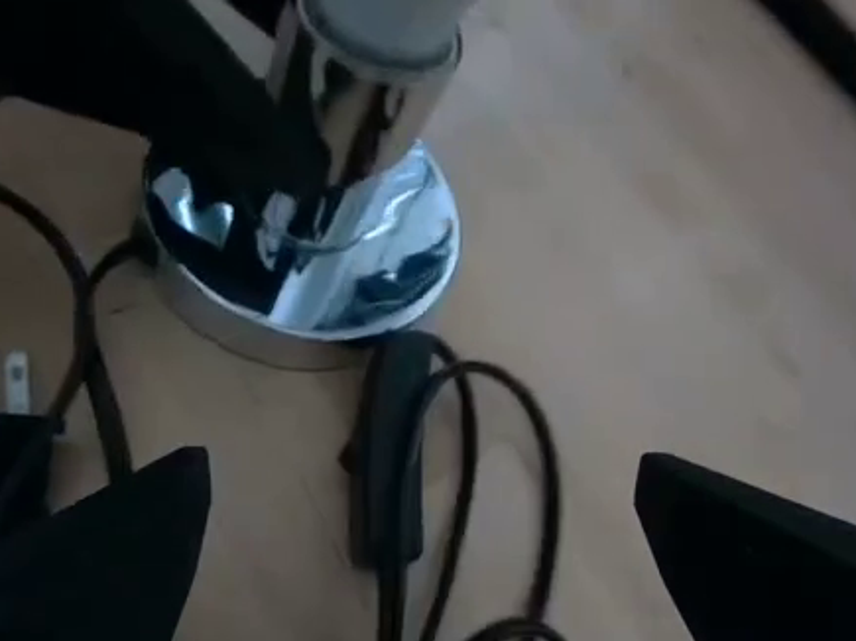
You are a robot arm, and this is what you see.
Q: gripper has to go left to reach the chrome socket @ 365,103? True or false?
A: True
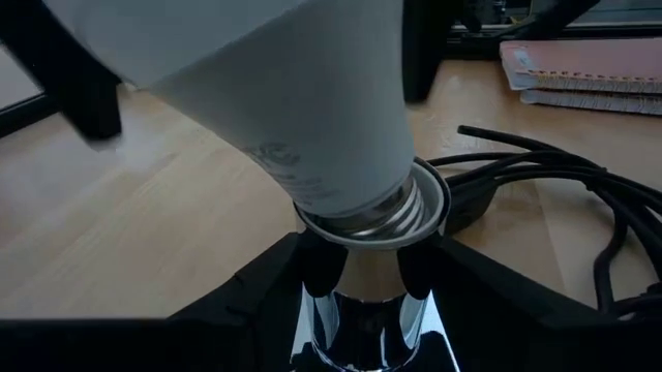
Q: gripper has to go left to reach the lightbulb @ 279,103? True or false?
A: True
